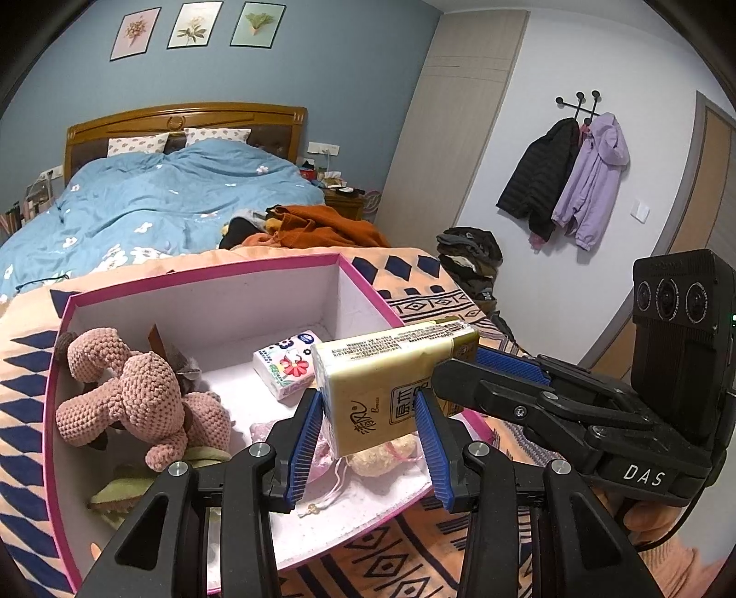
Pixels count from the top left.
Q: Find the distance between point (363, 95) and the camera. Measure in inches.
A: 62.4 inches.
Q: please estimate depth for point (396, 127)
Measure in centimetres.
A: 187.9 centimetres.
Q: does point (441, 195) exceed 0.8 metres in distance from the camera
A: Yes.
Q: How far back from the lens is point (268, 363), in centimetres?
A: 25.7 centimetres.
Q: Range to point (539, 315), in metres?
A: 1.336 metres.
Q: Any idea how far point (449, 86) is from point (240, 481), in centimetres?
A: 228.2 centimetres.
